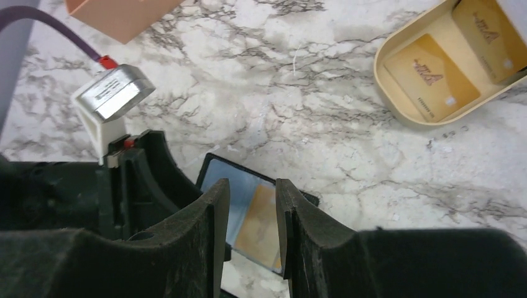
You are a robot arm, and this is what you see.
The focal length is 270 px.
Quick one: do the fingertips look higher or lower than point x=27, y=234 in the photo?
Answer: Higher
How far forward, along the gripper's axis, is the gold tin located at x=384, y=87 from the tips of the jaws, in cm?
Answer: 16.2 centimeters
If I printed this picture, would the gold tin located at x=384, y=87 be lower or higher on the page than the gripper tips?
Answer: Higher
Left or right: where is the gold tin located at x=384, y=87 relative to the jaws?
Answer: Right
